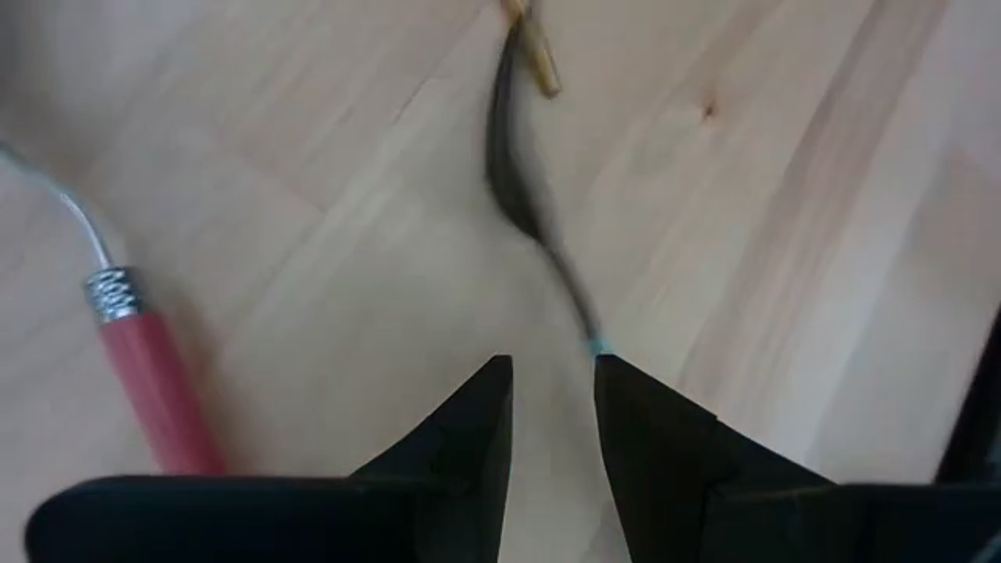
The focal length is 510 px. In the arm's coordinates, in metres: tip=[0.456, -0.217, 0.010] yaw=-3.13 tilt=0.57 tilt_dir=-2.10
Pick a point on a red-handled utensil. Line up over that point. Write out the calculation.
Red-handled utensil: pixel (149, 376)
Spot straight below the gripper: (534, 373)
Offset right in the picture: about -0.075 m
Offset up in the picture: about 0.001 m
Picture right, in the arm's axes = (cos(yaw), sin(yaw)) = (cos(-3.13), sin(-3.13)) = (-1.000, -0.012)
Picture up, in the arm's axes = (-sin(yaw), cos(yaw)) = (0.012, -1.000)
Move = offset right * picture right + offset up * picture up = -0.075 * (-1.000, -0.012) + 0.001 * (0.012, -1.000) = (0.075, 0.000) m
Goal = tip + move = (0.456, -0.217) + (0.075, 0.000) = (0.531, -0.217) m
Distance to move = sqrt(0.075^2 + 0.000^2) = 0.075 m
Lined up to begin with (within 0.02 m)? 0.075 >= 0.02, so no
